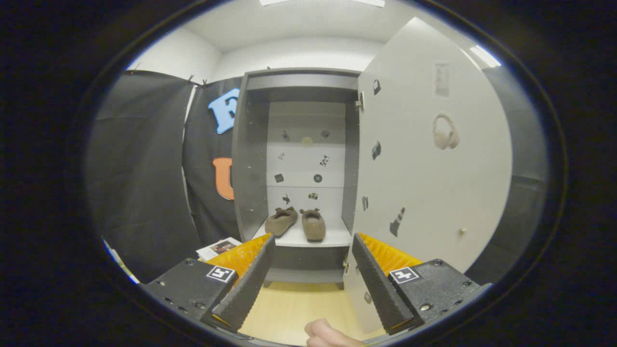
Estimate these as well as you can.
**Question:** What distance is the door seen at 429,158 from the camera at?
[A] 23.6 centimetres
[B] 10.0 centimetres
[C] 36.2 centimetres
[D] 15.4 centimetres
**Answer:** D

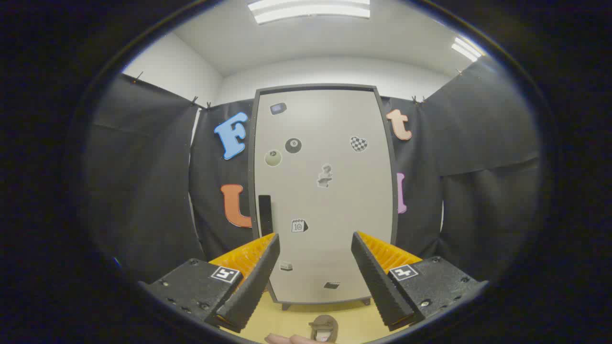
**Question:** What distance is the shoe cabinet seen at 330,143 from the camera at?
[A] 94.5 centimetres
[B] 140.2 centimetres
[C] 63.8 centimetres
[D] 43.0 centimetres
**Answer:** D

